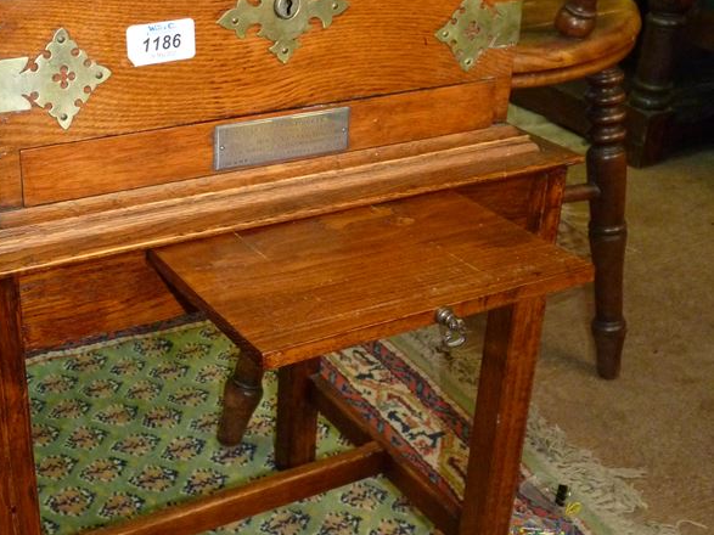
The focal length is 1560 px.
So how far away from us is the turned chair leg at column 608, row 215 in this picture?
Approx. 1.58m.
